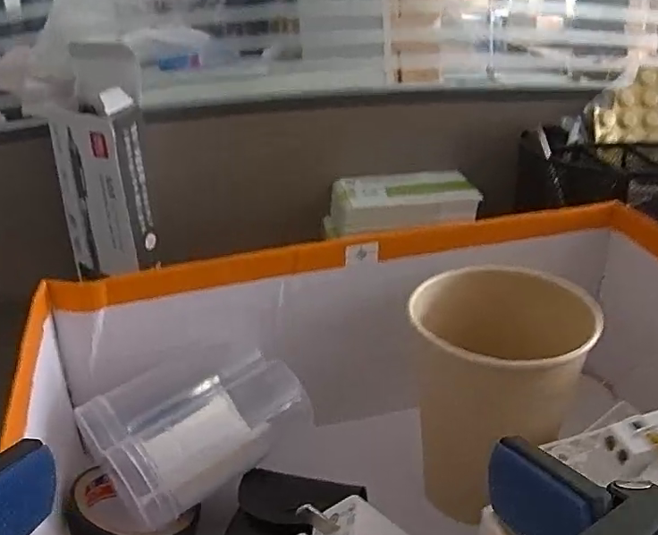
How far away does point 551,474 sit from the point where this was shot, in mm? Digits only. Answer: 111
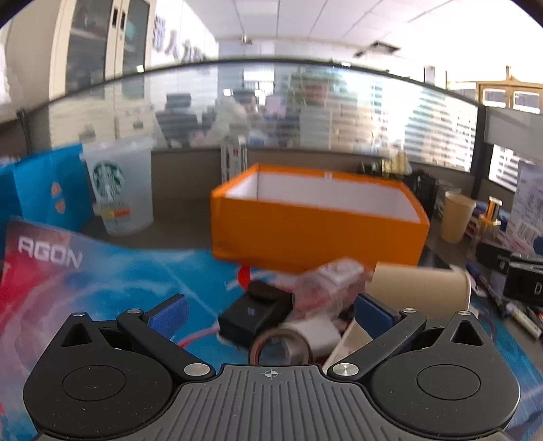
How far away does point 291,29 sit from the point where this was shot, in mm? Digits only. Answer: 3253
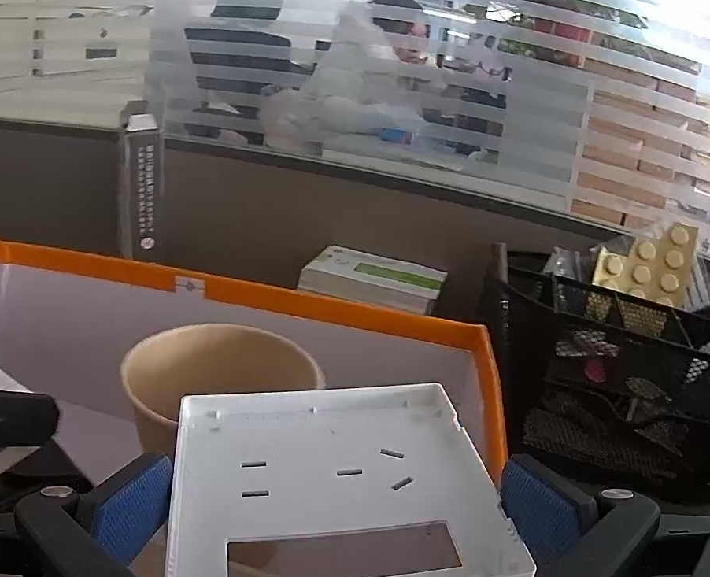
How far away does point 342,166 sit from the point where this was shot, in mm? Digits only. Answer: 423
